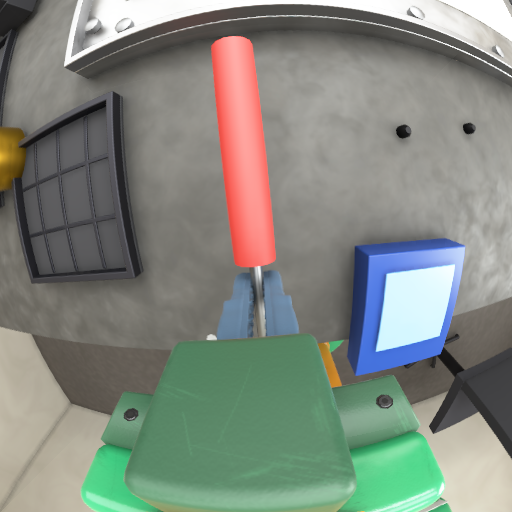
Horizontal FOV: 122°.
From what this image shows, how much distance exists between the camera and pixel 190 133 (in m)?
0.228

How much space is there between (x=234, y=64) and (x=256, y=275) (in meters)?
0.127

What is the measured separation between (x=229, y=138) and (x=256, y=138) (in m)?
0.015

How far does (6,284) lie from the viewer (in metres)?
0.297

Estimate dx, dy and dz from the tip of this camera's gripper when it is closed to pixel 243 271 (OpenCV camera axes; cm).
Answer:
(-1.6, -0.1, 10.2)

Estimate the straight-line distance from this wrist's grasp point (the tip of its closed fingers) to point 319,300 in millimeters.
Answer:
137

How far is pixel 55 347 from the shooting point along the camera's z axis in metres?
1.301

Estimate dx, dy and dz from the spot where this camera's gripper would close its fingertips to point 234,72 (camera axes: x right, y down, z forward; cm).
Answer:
(-1.4, -12.0, -6.2)

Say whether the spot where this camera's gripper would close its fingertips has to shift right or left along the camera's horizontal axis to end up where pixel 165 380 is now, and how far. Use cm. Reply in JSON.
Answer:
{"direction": "left", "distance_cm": 1.8}

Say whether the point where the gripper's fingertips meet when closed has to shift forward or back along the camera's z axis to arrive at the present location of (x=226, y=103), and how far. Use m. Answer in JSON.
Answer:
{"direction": "back", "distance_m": 0.055}

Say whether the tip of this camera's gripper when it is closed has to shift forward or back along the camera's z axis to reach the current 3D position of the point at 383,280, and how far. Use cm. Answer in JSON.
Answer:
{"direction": "forward", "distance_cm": 5.6}

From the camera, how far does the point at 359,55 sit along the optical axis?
192 millimetres

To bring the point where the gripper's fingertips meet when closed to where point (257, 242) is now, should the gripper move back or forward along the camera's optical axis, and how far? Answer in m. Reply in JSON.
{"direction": "back", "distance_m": 0.034}

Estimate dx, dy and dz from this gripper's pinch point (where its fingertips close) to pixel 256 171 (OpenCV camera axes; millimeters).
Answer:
(-1, -64, -43)

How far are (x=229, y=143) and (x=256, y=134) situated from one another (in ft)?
0.051

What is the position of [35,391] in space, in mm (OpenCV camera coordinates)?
(-1811, 1113, 1154)

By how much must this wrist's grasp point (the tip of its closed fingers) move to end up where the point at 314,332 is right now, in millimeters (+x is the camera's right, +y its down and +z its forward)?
(73, 79, 123)

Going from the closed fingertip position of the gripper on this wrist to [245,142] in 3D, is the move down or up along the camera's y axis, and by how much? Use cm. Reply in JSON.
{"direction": "up", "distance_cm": 7.9}

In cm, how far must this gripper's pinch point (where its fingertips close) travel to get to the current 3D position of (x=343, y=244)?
13.5

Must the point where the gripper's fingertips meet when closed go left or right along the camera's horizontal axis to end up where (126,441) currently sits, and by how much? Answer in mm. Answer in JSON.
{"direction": "left", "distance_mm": 34}
